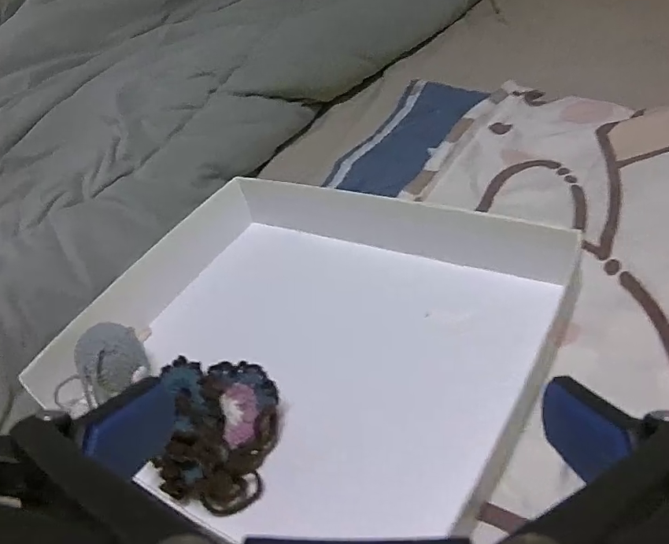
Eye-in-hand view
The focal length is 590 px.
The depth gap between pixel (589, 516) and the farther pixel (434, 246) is 0.38 m.
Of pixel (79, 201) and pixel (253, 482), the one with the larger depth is pixel (79, 201).
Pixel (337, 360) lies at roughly 0.39 m from the camera.
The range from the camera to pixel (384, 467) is 0.32 m.
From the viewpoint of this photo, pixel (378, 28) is 0.74 m away.
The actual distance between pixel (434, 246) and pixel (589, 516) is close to 0.38 m.
